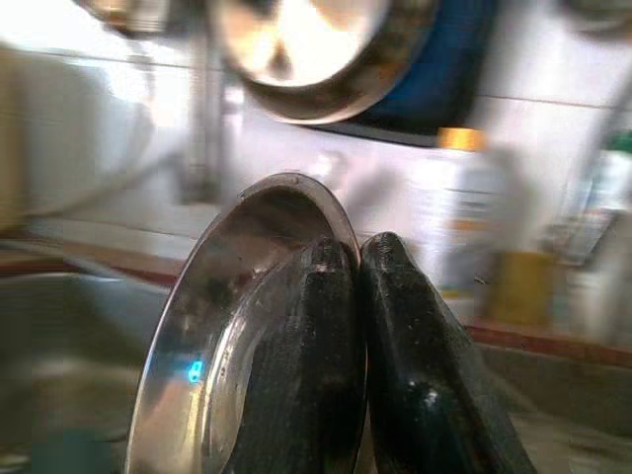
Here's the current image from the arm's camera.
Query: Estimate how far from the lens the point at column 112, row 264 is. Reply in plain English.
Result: The camera depth at the point at column 112, row 264 is 53.6 centimeters.
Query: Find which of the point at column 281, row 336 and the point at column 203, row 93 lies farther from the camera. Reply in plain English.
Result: Ranking the point at column 281, row 336 and the point at column 203, row 93 by depth, the farther comes out as the point at column 203, row 93.
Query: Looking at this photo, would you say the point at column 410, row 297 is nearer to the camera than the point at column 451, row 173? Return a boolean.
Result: true
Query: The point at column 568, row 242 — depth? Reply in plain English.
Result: The estimated depth of the point at column 568, row 242 from the camera is 45.4 centimeters.
